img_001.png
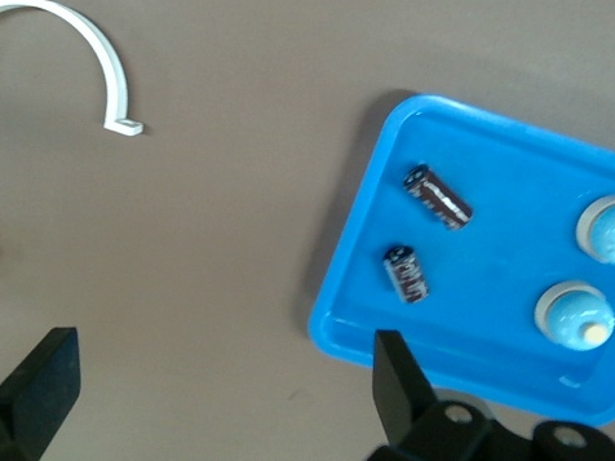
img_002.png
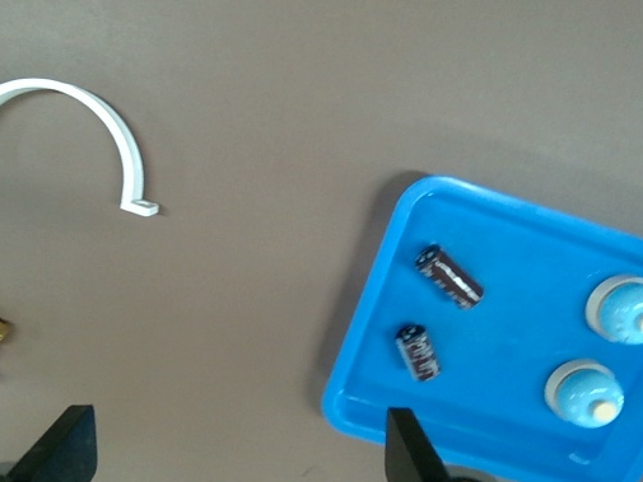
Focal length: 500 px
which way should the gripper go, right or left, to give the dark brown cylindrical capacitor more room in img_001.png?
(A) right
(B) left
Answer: B
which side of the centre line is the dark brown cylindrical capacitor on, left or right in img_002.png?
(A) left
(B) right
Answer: B
